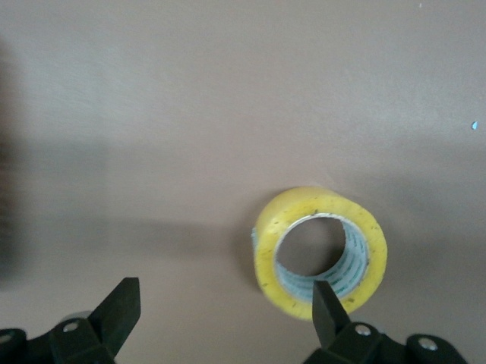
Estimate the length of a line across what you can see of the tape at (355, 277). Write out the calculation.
Actual size ≈ 10.9 cm
Opposite edges: (254, 262), (384, 239)
Size in pixels = √((384 - 254)² + (262 - 239)²) = 132 px
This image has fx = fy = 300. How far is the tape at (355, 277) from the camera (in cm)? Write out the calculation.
Depth = focal length × actual size / size in pixels = 300 × 10.9 / 132 = 24.8 cm
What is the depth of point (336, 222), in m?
0.285
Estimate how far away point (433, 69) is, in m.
0.265
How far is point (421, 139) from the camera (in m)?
0.274
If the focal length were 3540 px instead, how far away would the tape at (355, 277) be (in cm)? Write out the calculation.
Depth = focal length × actual size / size in pixels = 3540 × 10.9 / 132 = 292.3 cm
